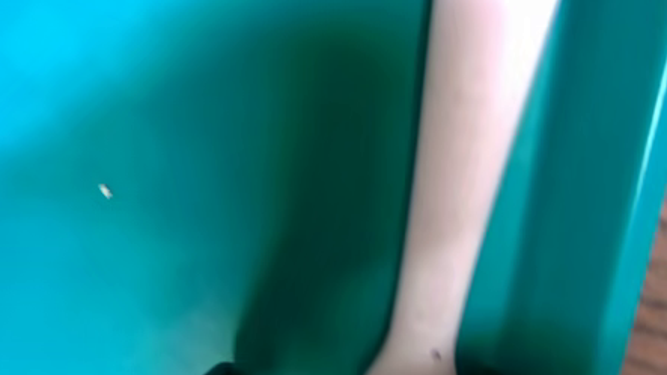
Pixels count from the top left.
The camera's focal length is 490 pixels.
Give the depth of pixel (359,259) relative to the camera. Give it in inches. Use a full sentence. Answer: The camera sees pixel (359,259) at a depth of 3.5in.
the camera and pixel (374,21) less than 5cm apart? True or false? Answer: false
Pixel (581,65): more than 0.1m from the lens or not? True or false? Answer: false
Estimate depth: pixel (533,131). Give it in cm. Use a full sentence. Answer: In camera coordinates, pixel (533,131) has a depth of 8.3cm.
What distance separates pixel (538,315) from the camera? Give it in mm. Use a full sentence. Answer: Pixel (538,315) is at a depth of 81mm.
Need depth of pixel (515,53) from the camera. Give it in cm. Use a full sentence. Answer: The depth of pixel (515,53) is 7.9cm.
